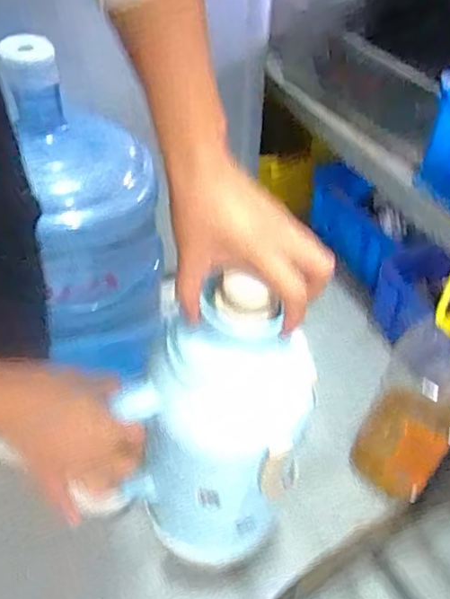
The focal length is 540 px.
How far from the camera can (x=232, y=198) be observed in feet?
1.156

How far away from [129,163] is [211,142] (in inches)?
14.38

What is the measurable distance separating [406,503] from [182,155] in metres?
0.587

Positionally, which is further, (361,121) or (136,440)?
(361,121)

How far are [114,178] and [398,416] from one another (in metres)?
0.478

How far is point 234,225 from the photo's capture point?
0.350 m

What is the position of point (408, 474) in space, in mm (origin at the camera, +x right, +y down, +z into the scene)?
(252, 239, 691)

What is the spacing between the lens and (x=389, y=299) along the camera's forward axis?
2.956 ft

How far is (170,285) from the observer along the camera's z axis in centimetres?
81.9

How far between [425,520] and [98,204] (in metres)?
0.598

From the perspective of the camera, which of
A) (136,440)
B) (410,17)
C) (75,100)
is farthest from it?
(410,17)

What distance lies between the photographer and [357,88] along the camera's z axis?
87.3 cm

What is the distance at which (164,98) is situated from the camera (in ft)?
1.137

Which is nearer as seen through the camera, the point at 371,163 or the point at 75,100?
the point at 75,100

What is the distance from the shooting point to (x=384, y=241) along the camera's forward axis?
874 mm

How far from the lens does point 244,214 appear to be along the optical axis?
353 mm

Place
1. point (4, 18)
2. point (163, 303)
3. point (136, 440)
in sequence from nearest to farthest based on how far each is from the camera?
point (136, 440), point (4, 18), point (163, 303)

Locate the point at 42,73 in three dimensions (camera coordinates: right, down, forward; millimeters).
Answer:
(-193, -236, 642)

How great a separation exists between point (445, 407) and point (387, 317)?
1.010 feet

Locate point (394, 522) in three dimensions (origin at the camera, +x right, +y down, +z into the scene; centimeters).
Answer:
(24.1, 31.4, 70.4)

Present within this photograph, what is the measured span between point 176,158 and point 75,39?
362 millimetres

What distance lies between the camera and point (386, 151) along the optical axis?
0.830 m
